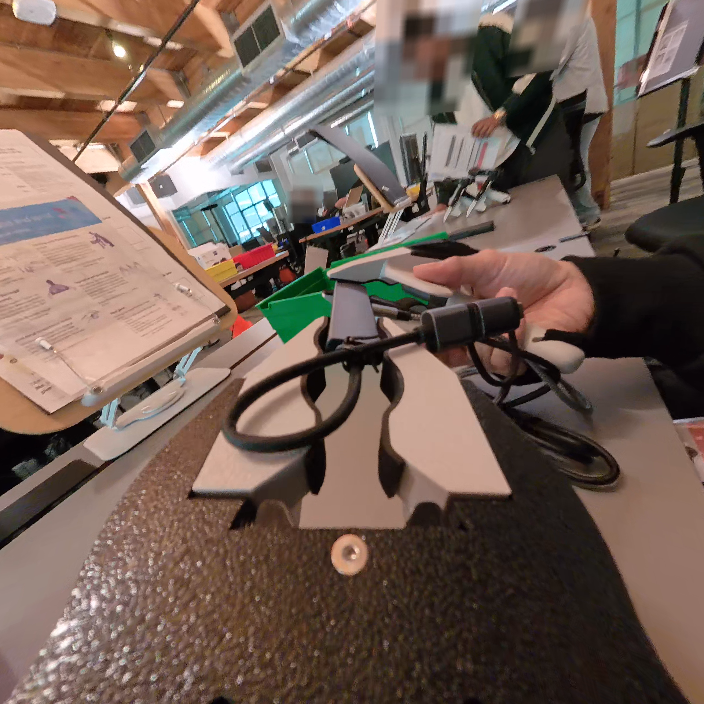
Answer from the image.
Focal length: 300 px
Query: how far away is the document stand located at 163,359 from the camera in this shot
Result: Approximately 42.1 cm.
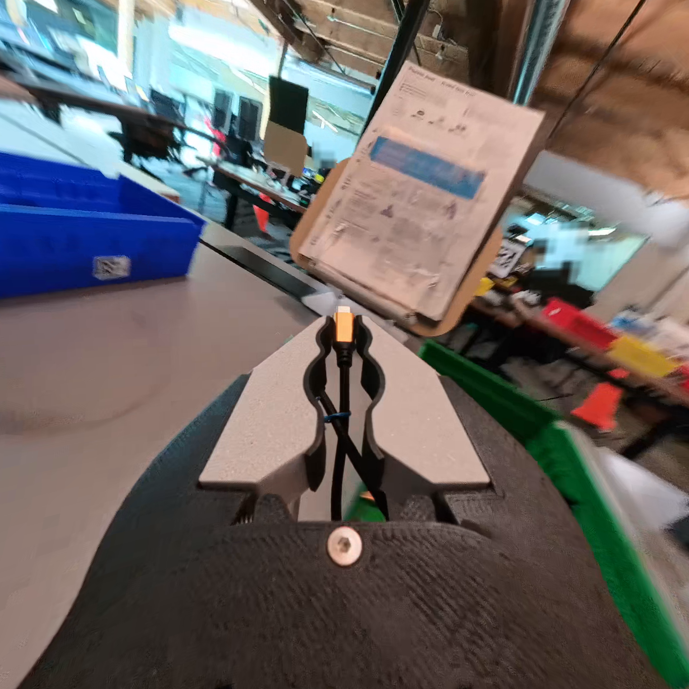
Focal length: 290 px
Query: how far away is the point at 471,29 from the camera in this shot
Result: Approximately 258.1 cm.
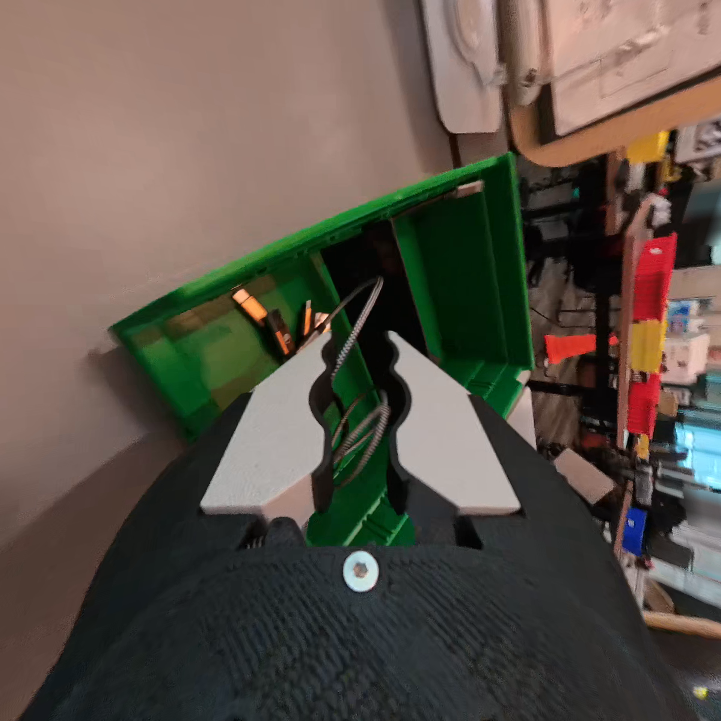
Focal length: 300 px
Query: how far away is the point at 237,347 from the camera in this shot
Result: Approximately 20.6 cm.
